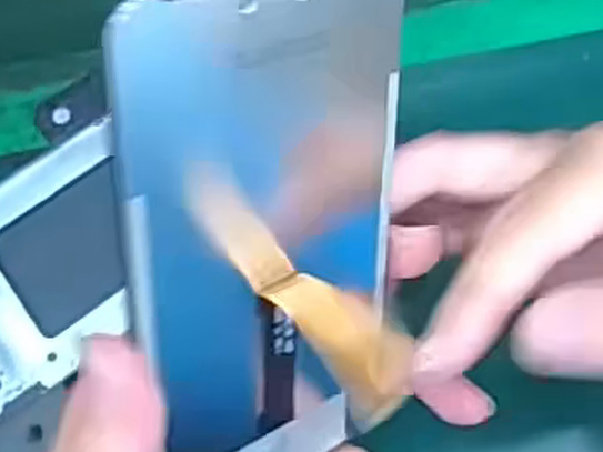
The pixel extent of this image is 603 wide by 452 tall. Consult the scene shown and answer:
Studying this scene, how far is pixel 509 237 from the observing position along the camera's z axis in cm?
23.1

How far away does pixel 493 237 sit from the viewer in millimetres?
233

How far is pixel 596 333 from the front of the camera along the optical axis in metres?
0.218

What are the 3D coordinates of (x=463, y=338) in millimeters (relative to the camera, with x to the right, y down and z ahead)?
(40, 27, 219)

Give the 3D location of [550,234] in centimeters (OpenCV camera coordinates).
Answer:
(6.6, 0.2, 23.1)

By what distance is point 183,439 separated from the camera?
24.0 cm

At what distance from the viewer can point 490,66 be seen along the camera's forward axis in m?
0.463

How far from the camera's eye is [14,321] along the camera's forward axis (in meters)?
0.326

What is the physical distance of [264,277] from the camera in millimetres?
230

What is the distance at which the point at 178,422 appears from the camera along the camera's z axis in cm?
23.8

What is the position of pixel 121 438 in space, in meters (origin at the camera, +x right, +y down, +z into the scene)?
(-0.038, 0.045, 0.209)

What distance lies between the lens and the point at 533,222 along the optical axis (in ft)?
0.761
